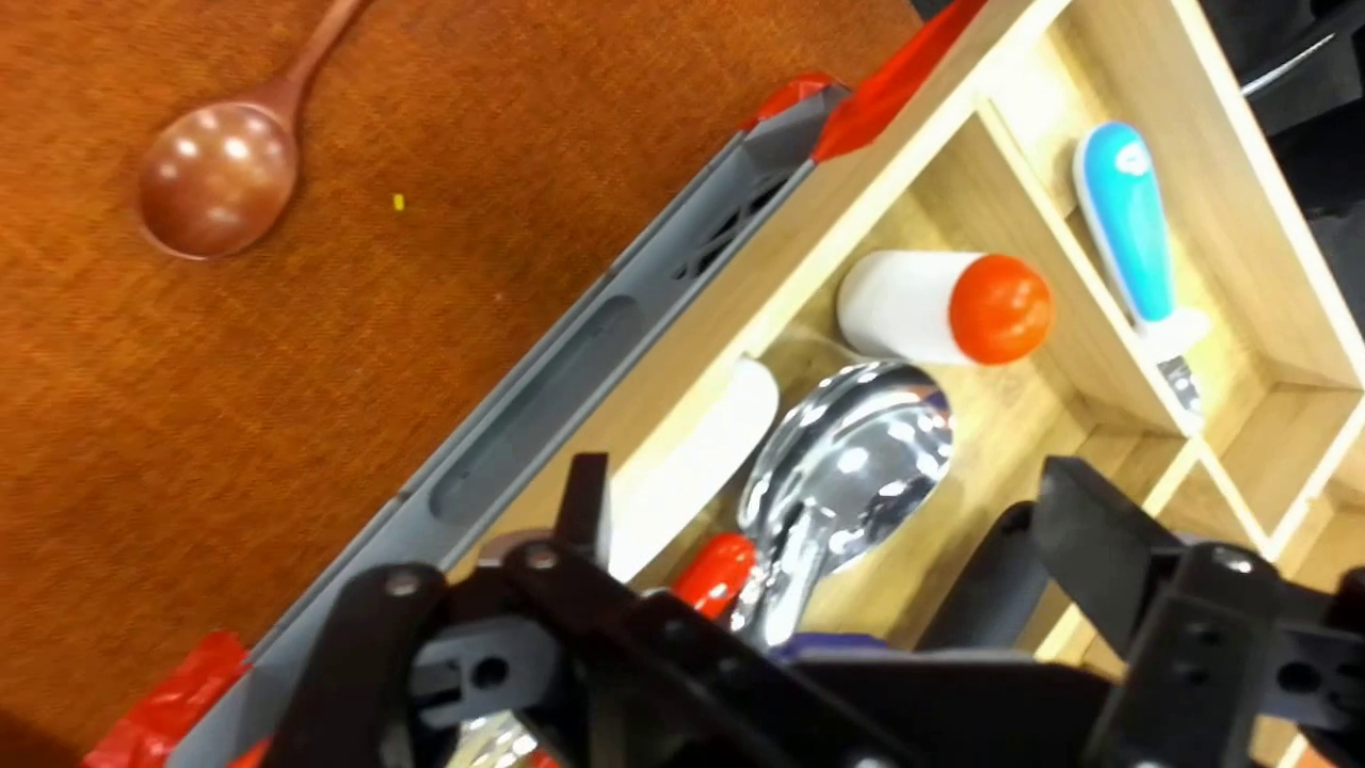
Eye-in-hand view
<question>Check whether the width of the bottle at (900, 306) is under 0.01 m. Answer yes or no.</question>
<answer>no</answer>
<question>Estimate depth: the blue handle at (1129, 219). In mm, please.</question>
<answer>about 261 mm</answer>
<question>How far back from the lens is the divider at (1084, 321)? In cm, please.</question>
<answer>about 25.6 cm</answer>
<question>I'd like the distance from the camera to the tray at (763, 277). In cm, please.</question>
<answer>about 21.0 cm</answer>
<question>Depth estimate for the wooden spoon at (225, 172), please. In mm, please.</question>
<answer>about 273 mm</answer>
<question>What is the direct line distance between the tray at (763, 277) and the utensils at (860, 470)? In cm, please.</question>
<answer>about 6.5 cm</answer>
